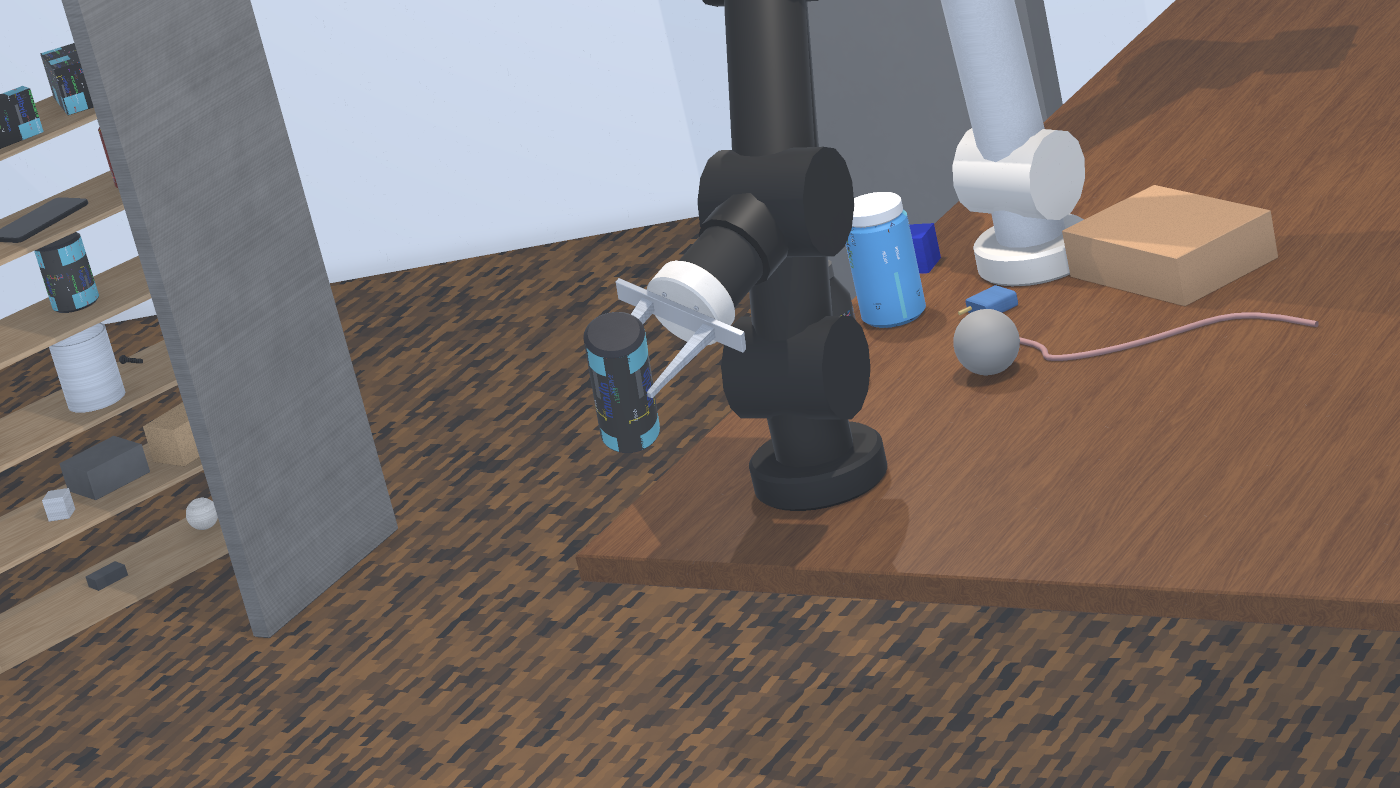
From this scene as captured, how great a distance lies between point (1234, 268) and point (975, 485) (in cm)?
47.8

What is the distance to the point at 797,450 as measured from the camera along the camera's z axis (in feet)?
10.545

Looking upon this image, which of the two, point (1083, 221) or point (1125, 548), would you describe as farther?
point (1083, 221)

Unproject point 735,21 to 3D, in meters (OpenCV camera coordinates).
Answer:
(0.033, -0.342, 3.103)

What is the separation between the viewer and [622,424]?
2.943 m

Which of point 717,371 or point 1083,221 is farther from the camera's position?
point 717,371

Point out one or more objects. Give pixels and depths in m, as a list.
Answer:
- plug (991, 300): 3.545 m
- can (621, 382): 2.902 m

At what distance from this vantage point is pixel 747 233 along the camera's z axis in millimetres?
3002

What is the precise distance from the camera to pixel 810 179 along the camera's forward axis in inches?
118.58

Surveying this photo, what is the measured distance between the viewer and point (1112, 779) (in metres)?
4.155

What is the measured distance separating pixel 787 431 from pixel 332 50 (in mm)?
3213

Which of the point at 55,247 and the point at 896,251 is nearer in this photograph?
the point at 896,251

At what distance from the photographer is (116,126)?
4.735 metres

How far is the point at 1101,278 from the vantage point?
355.9cm

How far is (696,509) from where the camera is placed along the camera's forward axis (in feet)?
10.726

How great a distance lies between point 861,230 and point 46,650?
2.099m

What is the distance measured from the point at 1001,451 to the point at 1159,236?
393mm

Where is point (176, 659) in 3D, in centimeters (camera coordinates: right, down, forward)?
(-78.3, 39.7, 505.7)
